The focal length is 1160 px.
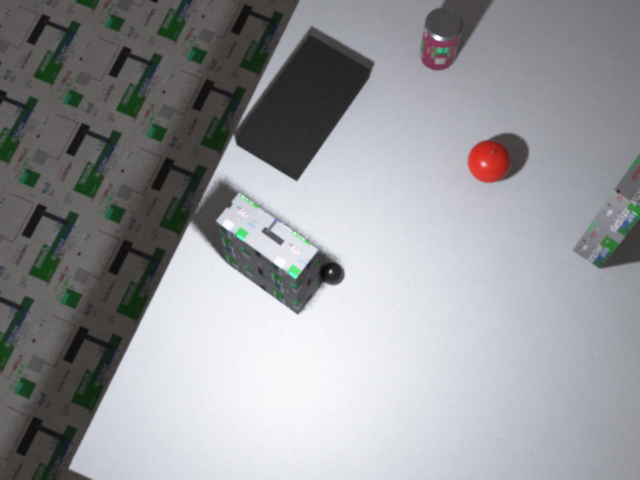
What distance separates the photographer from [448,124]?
2095 mm

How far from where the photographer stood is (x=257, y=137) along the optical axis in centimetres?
204.7

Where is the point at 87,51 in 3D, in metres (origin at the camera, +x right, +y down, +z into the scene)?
(-0.614, -0.498, 3.064)

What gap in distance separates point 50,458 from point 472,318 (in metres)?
1.223

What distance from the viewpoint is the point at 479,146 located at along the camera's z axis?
2.014m

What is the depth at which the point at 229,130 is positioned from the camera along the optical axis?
2993mm

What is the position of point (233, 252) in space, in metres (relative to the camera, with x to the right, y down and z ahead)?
(-0.142, 0.021, 1.903)

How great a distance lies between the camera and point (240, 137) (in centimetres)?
204.7

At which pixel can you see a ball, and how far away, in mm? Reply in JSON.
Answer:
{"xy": [331, 272], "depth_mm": 1964}

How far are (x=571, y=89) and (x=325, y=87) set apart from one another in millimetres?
451

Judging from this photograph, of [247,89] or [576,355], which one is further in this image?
[247,89]

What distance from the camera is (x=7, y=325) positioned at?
2827 millimetres

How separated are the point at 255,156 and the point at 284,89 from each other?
131 mm

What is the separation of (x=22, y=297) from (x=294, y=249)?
50.18 inches

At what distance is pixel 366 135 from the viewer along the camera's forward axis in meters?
2.087

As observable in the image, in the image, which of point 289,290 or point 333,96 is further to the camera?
point 333,96

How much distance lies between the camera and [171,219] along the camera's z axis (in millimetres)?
2915

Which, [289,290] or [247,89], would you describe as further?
[247,89]
